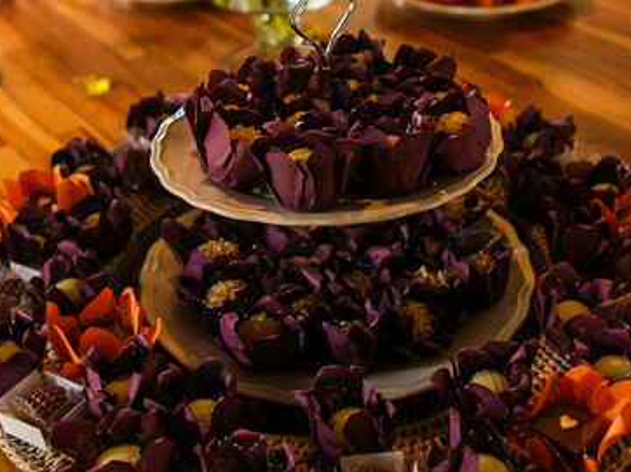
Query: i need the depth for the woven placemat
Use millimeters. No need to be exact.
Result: 763
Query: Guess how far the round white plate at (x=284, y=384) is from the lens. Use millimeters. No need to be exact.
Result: 823
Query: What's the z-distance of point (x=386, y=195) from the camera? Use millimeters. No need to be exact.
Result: 775
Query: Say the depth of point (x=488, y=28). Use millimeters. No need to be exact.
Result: 1377
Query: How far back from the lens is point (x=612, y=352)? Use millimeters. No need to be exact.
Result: 804
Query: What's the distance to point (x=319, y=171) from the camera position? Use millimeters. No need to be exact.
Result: 751
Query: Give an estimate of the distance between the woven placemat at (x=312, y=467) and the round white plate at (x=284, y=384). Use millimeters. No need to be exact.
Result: 73
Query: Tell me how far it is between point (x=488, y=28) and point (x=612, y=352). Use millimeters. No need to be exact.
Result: 625
